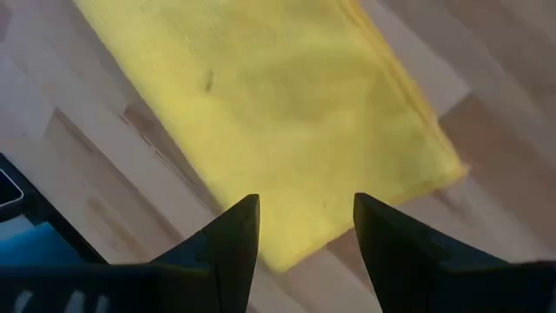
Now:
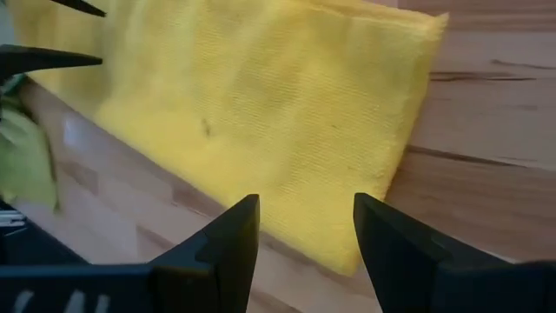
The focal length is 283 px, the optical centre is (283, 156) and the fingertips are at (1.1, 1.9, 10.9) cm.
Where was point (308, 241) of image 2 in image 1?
[266, 235]
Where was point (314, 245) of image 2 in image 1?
[268, 239]
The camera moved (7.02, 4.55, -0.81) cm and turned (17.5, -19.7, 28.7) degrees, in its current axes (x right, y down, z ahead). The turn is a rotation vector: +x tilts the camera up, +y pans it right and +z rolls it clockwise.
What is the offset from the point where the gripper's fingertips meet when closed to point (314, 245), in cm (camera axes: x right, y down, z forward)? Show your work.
In image 1: (268, 239)
Lens distortion: small
Without the rotation = (268, 239) rotated by (-17.5, 19.7, -28.7) degrees = (448, 322)
Parallax in x = 448 − 314 = 134 px
Pixels from centre = 448 − 283 = 165 px
Depth = (focal length × move right − pixels from centre × move ahead) ÷ parallax = (283 × 7.02 − 165 × (-0.81)) ÷ 134 = (1986.66 − (-133.65)) ÷ 134 = 2120.31 ÷ 134 = 15.8 cm
Right of the camera = (x − centre x) × depth ÷ focal length = (314 − 283) × 15.8 ÷ 283 = 1.7 cm
Down from the camera = (y − centre y) × depth ÷ focal length = (245 − 156) × 15.8 ÷ 283 = 5.0 cm
Offset = (right, down, depth) − fingertips = (1.7, 5.0, 15.8) − (1.1, 1.9, 10.9) = (0.6, 3.1, 4.9) cm
Is that point where the fingertips would close? no
